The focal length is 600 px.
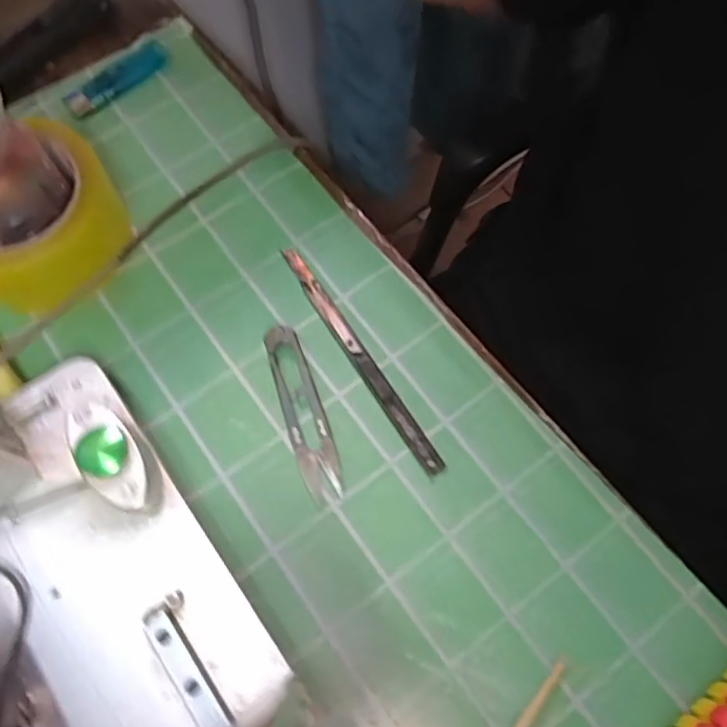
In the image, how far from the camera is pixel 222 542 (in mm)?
310

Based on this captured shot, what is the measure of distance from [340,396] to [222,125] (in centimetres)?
20.5

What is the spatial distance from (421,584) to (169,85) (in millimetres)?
363

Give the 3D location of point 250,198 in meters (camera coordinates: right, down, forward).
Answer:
(-0.073, -0.106, 0.384)

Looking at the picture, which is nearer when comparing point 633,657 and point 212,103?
point 633,657

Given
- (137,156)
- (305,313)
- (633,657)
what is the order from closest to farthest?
(633,657) < (305,313) < (137,156)

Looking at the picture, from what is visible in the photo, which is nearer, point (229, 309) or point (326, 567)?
point (326, 567)

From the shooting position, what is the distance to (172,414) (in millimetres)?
336

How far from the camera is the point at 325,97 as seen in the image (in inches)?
26.79

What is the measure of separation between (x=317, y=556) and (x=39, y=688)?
0.444 feet

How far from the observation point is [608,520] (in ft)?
1.03

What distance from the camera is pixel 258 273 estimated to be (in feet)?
1.20

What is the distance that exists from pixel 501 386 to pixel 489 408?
0.01m

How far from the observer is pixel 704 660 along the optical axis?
11.56 inches

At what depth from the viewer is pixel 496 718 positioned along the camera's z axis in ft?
0.93

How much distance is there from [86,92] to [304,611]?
359 mm

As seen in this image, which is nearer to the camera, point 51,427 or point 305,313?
point 51,427

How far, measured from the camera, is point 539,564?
309 millimetres

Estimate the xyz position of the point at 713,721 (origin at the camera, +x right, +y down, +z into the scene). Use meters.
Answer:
(0.156, 0.159, 0.266)

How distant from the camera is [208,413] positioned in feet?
1.10

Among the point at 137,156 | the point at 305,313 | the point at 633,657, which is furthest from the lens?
the point at 137,156

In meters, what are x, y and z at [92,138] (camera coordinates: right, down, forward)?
(-0.182, -0.152, 0.402)

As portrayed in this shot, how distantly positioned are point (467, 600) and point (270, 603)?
0.325 feet
